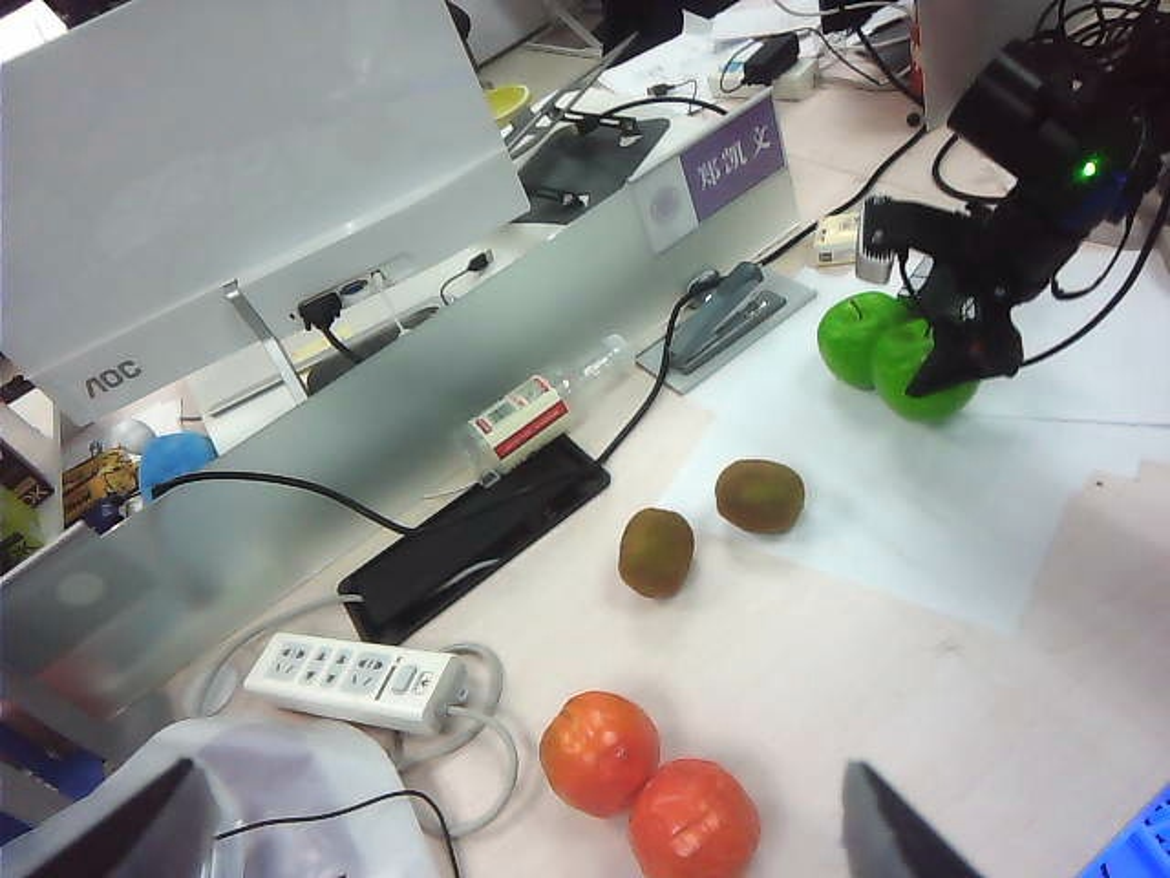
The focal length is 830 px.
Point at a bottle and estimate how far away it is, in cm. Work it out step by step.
Position in the image: (542, 406)
Edge pixels: (472, 457), (628, 347)
Size in pixels = √((628 − 472)² + (457 − 347)²) = 191 px
Real size ≈ 19.4 cm
Depth = focal length × real size ÷ size in pixels = 830 × 19.4 ÷ 191 = 84.3 cm
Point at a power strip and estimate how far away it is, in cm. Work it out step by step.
Position in the image: (392, 686)
Edge pixels: (351, 719), (361, 643)
Size in pixels = √((361 − 351)² + (719 − 643)²) = 77 px
Real size ≈ 6.1 cm
Depth = focal length × real size ÷ size in pixels = 830 × 6.1 ÷ 77 = 65.8 cm
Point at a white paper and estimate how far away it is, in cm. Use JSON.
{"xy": [940, 516], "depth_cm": 63.2}
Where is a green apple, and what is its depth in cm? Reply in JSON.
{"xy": [904, 346], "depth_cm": 65.1}
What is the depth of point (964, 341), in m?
0.56
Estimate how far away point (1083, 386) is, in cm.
67.0
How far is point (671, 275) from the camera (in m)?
0.88
